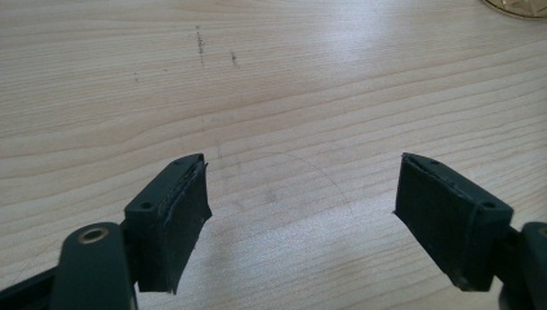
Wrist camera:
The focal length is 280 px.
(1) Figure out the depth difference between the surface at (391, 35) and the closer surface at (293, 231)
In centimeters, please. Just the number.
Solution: 7.4
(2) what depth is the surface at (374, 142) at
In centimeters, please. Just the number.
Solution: 16.0
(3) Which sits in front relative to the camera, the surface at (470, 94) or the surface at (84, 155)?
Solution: surface at (84, 155)
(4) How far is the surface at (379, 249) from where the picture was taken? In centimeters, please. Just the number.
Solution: 13.1
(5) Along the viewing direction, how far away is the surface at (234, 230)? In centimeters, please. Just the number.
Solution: 13.2
